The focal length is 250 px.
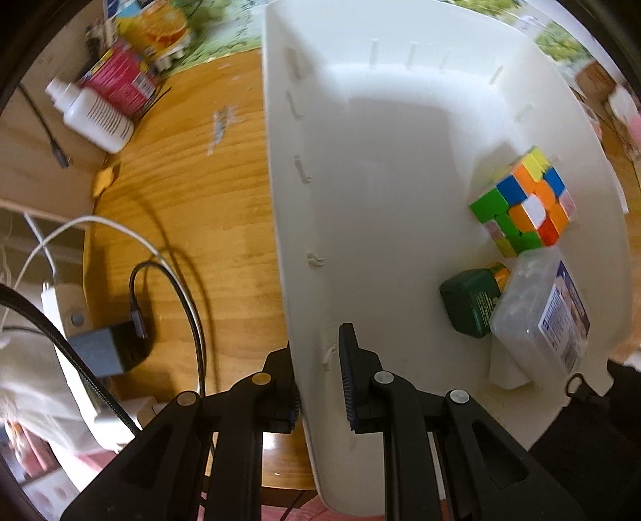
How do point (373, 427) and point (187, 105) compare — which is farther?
point (187, 105)

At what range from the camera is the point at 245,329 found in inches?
13.36

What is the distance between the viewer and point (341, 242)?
329 millimetres

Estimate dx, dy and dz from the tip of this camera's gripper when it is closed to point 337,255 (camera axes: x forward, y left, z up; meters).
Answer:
(0.197, -0.023, 0.052)

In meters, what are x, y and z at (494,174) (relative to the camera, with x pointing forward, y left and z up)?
(0.316, -0.295, 0.157)

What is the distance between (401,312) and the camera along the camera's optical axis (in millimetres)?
320

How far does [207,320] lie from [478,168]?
1.643 ft

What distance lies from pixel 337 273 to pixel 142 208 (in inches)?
14.83

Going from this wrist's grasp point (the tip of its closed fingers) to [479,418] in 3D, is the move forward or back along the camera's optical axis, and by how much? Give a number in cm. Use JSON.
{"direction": "back", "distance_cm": 8.1}

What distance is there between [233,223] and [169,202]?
0.140 metres

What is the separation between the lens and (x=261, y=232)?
0.345m

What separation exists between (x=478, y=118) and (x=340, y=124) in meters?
0.267

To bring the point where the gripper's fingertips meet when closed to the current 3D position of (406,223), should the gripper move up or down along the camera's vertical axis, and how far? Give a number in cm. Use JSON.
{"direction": "up", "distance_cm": 9.7}

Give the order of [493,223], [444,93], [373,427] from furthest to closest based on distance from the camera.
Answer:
[444,93] → [493,223] → [373,427]

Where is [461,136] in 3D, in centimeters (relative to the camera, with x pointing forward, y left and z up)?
(32.5, -24.1, 22.6)

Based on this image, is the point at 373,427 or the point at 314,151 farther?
the point at 314,151

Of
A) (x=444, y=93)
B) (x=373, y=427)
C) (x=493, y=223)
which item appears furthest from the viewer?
(x=444, y=93)

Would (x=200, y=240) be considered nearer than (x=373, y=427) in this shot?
No

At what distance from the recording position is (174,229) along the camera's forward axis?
35.4 centimetres

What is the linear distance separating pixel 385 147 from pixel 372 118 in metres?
0.060

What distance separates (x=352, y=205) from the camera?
1.085 feet

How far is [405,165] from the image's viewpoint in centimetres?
33.0

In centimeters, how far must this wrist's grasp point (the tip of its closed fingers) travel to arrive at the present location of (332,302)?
19.5

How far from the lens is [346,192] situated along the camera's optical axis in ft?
1.089

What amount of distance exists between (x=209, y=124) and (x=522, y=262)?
53.5cm

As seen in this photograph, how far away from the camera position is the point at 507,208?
24.1 cm

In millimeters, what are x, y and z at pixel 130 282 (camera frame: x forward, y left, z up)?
(321, 319, -25)
